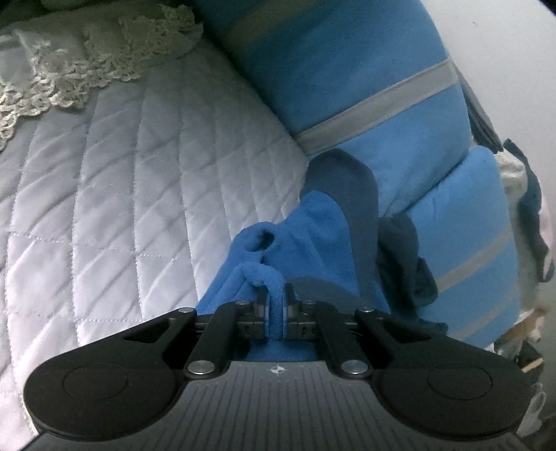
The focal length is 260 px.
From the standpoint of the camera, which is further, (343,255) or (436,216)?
(436,216)

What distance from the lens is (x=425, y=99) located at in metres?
0.314

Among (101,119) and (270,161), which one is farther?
(270,161)

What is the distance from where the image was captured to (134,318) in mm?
132

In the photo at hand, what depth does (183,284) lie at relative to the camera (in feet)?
0.556

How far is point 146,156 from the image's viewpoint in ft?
0.601

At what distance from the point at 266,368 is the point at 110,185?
0.526ft

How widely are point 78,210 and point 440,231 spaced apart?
0.529 m

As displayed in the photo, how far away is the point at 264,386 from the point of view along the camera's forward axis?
53mm

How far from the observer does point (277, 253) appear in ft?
0.669

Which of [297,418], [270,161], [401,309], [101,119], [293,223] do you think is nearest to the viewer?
[297,418]

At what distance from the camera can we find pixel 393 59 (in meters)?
0.285

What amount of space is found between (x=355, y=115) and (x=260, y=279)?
0.985 feet

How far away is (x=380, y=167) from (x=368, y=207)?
0.377 ft

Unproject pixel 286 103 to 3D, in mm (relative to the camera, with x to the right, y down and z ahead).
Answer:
(13, -189, 348)

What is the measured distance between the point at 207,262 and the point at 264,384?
0.150m

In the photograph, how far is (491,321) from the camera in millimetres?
493

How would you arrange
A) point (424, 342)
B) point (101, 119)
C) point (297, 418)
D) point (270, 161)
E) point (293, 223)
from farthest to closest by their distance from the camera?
point (270, 161)
point (293, 223)
point (101, 119)
point (424, 342)
point (297, 418)

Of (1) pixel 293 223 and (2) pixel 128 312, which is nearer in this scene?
(2) pixel 128 312

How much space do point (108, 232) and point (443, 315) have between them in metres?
0.648

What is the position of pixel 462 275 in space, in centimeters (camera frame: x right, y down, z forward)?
(39.7, 9.4, 44.6)

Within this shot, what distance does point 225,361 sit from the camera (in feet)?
0.209

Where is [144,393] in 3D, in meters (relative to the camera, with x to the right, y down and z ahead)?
(-0.031, 0.038, 0.045)
